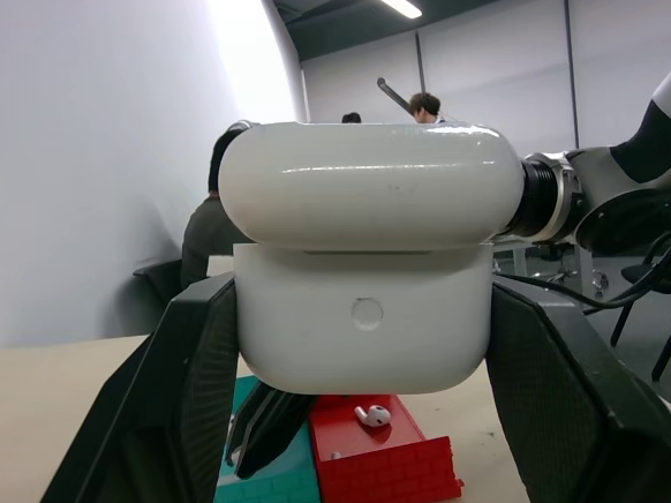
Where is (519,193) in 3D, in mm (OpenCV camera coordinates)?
(31, -10, 76)

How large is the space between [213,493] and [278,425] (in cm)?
10.8

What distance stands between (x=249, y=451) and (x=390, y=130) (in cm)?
14.5

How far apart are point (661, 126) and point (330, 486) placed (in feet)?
1.03

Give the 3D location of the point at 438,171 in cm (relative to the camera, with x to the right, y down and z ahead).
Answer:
(1.7, -1.3, 7.3)

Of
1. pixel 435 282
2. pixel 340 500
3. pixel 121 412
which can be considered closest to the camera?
pixel 121 412

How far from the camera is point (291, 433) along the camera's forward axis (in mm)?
185

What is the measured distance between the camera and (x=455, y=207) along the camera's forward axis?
2.90 inches

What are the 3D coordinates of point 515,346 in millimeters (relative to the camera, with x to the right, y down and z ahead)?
(32, 17, 79)

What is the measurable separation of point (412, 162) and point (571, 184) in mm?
303

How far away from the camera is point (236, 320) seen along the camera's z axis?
0.292 ft

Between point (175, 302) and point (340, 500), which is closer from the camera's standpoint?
point (175, 302)

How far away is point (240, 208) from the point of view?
7.8 centimetres

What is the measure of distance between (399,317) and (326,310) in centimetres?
1.3

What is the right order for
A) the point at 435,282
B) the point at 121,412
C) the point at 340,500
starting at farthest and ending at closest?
1. the point at 340,500
2. the point at 435,282
3. the point at 121,412

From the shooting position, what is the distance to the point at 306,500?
0.23 metres

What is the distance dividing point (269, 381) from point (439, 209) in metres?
0.05

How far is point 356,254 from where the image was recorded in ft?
0.27

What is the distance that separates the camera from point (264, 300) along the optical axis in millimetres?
86

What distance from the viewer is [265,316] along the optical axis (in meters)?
0.09

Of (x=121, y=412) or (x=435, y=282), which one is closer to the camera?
(x=121, y=412)

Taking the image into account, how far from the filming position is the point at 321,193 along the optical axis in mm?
74

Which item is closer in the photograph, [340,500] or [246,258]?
[246,258]
